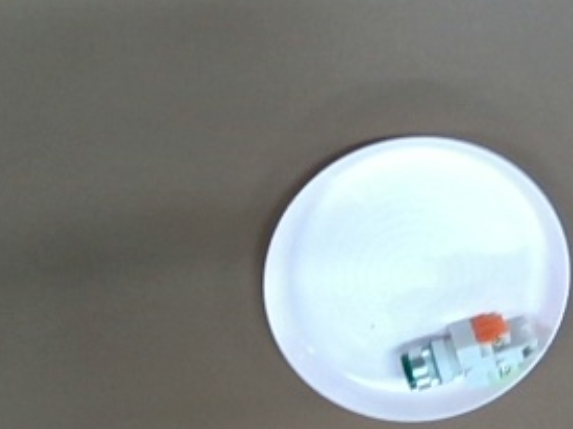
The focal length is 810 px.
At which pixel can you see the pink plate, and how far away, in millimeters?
[388,244], 487 millimeters

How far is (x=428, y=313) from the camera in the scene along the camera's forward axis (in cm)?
49.9

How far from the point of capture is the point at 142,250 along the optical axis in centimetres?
50.2

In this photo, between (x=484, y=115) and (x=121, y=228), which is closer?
(x=484, y=115)

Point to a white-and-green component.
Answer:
(465, 355)

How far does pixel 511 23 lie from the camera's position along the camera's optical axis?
449mm

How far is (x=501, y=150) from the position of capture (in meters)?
0.470

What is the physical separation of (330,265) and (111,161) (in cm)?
14.2

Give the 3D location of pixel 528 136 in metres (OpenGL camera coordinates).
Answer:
(0.141, 0.045, -0.467)

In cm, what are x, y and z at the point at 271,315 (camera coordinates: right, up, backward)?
(-0.8, -6.2, -49.2)

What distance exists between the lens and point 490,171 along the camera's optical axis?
0.467 meters

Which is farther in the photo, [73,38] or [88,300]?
[88,300]

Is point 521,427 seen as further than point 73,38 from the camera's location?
Yes

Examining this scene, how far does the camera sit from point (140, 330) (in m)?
0.517

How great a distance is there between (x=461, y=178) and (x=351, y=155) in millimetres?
68

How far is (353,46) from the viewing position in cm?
45.9

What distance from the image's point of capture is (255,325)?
0.512m

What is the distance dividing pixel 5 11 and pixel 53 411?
0.823 feet

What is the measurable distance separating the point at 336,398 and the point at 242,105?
0.192m
